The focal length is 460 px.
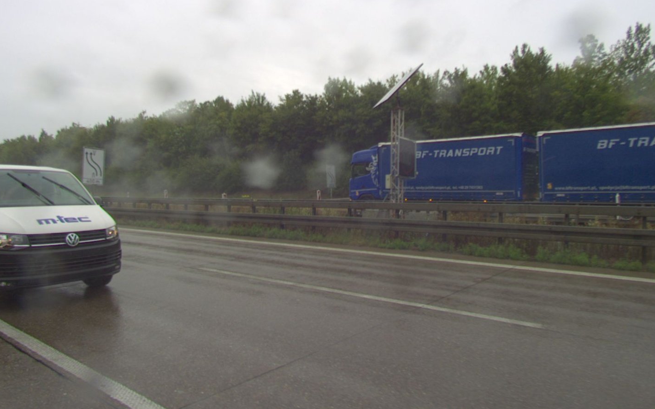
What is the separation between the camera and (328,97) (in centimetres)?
4632

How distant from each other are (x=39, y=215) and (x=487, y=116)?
1333 inches

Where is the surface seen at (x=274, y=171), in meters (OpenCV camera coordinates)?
(-5.58, -3.38, 48.30)

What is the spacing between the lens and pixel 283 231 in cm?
1390

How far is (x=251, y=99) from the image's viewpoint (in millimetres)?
58822

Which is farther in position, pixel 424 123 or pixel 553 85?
pixel 424 123

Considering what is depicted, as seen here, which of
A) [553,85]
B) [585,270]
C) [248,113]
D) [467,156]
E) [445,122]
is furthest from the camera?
[248,113]

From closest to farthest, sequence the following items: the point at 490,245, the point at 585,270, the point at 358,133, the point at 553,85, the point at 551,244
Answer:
the point at 585,270 → the point at 551,244 → the point at 490,245 → the point at 553,85 → the point at 358,133

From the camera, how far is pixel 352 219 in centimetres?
1265

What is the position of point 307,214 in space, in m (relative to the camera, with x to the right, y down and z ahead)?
(-0.65, 0.32, 14.60)

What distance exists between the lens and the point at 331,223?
13138 millimetres

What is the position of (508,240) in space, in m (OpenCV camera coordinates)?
(4.27, 0.81, 11.14)

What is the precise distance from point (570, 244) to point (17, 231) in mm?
10244

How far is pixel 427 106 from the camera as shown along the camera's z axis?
40580 millimetres

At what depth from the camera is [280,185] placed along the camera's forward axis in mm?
47469

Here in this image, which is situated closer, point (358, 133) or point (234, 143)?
point (358, 133)

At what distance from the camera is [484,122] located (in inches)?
1432

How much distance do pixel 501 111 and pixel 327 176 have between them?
15047 mm

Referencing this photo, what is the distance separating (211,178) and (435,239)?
45968mm

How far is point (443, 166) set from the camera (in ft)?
79.4

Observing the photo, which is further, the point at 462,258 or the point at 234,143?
the point at 234,143

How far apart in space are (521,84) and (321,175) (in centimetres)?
1963

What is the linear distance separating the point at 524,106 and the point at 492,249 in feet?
96.8
